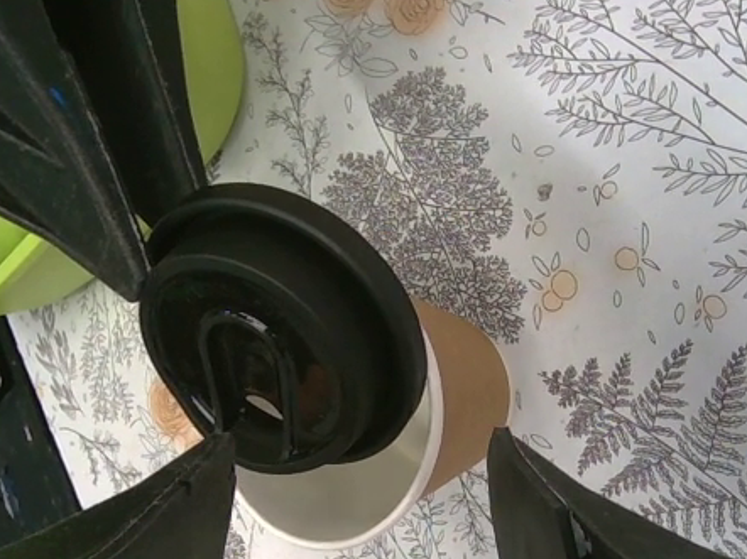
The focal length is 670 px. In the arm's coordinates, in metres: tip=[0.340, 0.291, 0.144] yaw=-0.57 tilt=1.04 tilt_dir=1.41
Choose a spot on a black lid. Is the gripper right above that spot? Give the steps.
Black lid: pixel (283, 331)
Spot straight below the gripper: (548, 424)
Offset right in the image ≈ -0.024 m
Offset up in the image ≈ 0.028 m
Image right, in the arm's axes = (cos(yaw), sin(yaw)) = (cos(-0.57), sin(-0.57)) = (0.842, -0.540)
Image up, in the arm's axes = (-sin(yaw), cos(yaw)) = (0.540, 0.842)
Move = offset right · image right + offset up · image up = -0.024 · (0.842, -0.540) + 0.028 · (0.540, 0.842) = (-0.005, 0.037) m
Goal = tip + move = (0.340, 0.291) + (-0.005, 0.037) = (0.335, 0.328) m
Distance to move = √((-0.005)² + 0.037²) = 0.037 m
Lined up (within 0.02 m)? 0.037 ≥ 0.02, so no
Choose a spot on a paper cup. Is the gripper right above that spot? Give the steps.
Paper cup: pixel (335, 507)
Spot straight below the gripper: (548, 424)
Offset right in the image ≈ -0.045 m
Offset up in the image ≈ -0.026 m
Image right, in the arm's axes = (cos(yaw), sin(yaw)) = (cos(-0.57), sin(-0.57)) = (0.842, -0.540)
Image up, in the arm's axes = (-sin(yaw), cos(yaw)) = (0.540, 0.842)
Move = offset right · image right + offset up · image up = -0.045 · (0.842, -0.540) + (-0.026) · (0.540, 0.842) = (-0.052, 0.002) m
Goal = tip + move = (0.340, 0.291) + (-0.052, 0.002) = (0.288, 0.293) m
Distance to move = √((-0.052)² + 0.002²) = 0.052 m
Lined up (within 0.02 m)? 0.052 ≥ 0.02, so no
